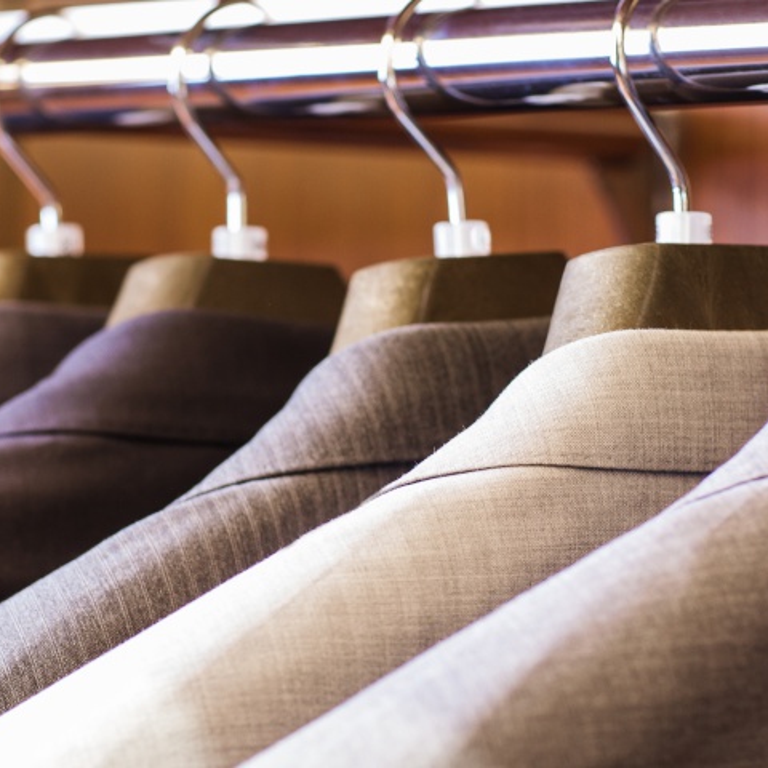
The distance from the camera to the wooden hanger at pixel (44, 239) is 1460 millimetres.
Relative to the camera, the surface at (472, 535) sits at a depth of 942 millimetres.
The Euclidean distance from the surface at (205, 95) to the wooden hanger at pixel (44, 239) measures 211 millimetres.
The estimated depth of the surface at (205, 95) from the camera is 1281 millimetres.
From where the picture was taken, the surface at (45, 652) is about 1007 millimetres away.
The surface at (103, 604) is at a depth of 1017 millimetres.
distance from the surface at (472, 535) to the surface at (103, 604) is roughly 156 millimetres
